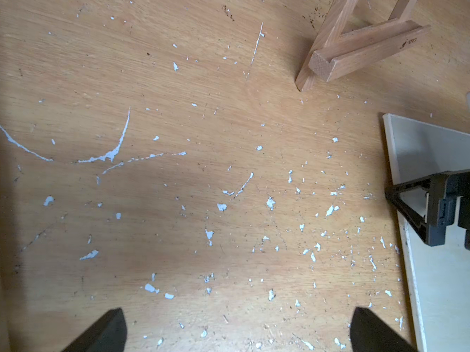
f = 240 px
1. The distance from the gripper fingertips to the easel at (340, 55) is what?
24.8 cm.
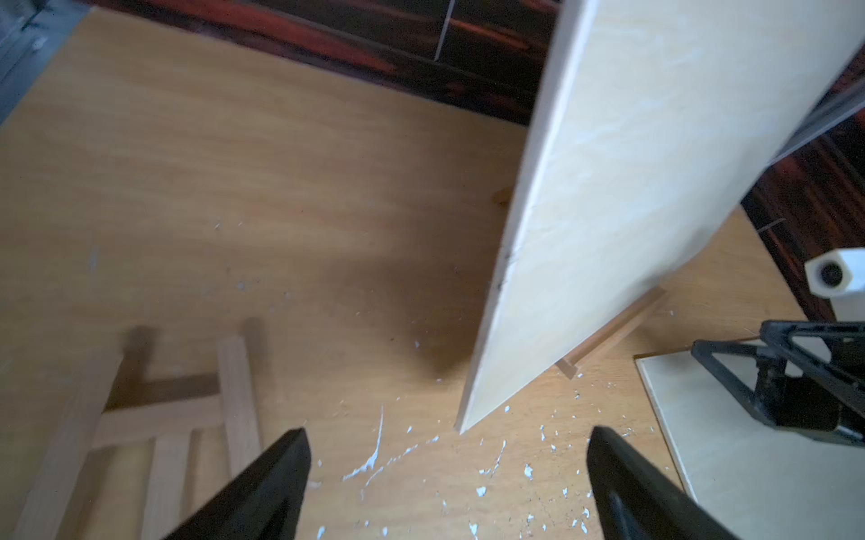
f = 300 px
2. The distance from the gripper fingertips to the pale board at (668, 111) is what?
15.4 cm.
